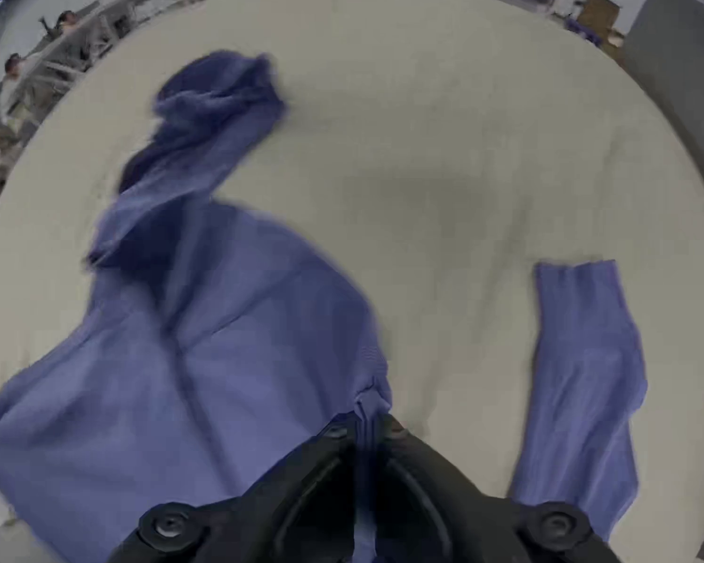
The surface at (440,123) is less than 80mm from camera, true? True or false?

False.

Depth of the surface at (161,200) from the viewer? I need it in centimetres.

17.1cm.

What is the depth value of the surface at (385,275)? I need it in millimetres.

Approximately 136mm.

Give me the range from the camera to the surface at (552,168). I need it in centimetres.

The camera is 16.1cm from the surface at (552,168).

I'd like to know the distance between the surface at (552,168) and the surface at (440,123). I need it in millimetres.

Around 96mm.

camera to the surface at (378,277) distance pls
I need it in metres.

It's about 0.137m away.

